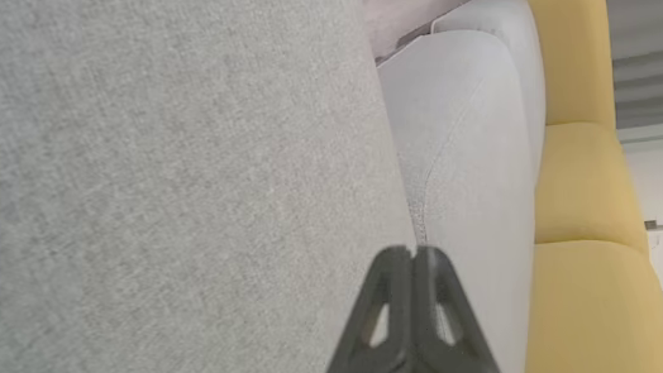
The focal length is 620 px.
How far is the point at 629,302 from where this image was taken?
1.313m

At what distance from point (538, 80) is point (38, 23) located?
2253 mm

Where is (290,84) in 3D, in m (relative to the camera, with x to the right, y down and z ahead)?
(-0.016, -0.042, 0.260)

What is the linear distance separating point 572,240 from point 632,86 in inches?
83.62

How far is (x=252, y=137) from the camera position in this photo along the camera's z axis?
0.744 feet

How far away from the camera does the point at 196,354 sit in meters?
0.184

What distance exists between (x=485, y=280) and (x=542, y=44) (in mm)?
2155

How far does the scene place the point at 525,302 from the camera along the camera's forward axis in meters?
1.090

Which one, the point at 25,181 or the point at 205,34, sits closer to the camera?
the point at 25,181

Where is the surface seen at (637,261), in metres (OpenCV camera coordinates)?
(0.799, 0.194, 1.523)

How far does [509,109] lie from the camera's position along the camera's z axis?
1232mm

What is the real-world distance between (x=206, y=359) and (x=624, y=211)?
182.8 centimetres

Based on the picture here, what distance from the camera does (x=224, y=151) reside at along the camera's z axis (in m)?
0.209

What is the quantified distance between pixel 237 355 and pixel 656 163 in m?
3.077

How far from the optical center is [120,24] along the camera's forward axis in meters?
0.175

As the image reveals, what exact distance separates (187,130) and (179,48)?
1.01 inches

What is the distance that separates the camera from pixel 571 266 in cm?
152.7

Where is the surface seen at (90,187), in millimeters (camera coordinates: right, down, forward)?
(-58, 1, 158)

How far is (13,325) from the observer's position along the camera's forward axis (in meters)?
0.136
